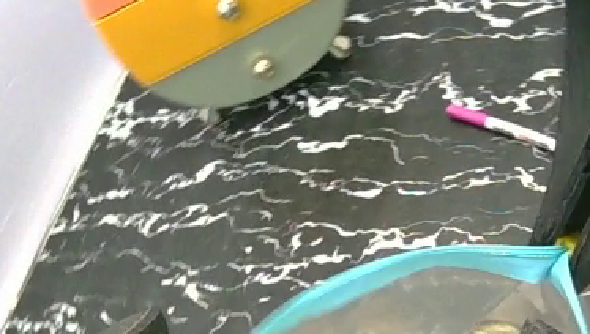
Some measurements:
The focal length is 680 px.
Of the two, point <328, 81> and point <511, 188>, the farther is point <328, 81>.
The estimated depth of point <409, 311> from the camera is 258 mm.
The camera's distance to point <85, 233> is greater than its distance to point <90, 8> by 115 mm.
